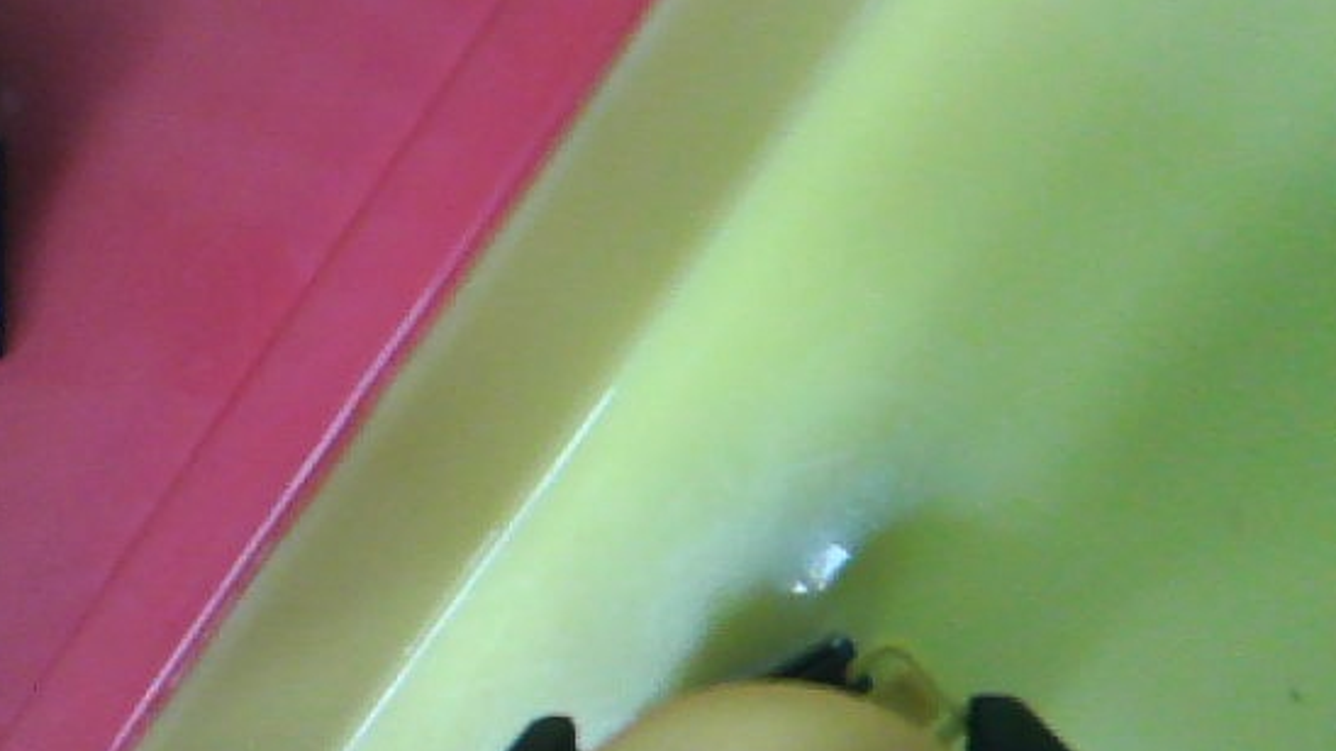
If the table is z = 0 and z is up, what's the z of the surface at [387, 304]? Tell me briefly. It's 0.000 metres up.
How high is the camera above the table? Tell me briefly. It's 0.147 metres up.
